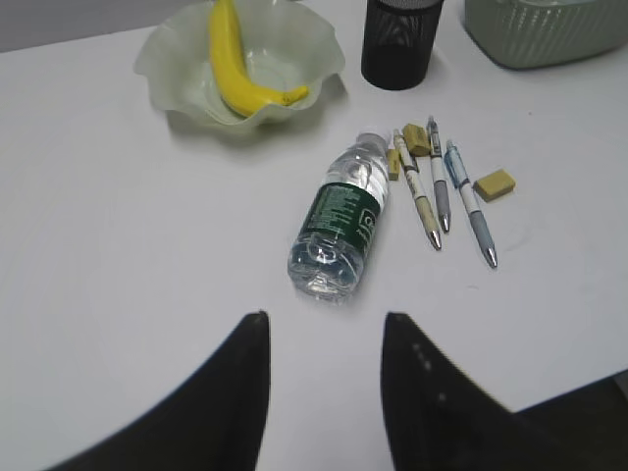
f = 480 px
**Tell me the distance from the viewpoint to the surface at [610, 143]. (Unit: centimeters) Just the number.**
49.5

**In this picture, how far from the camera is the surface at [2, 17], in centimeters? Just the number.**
55.9

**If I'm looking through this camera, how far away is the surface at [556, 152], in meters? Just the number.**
0.488

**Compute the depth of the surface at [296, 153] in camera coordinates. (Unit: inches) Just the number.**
19.2

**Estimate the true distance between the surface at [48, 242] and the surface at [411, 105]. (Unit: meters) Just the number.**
0.383

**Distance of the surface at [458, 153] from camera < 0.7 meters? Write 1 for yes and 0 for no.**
1

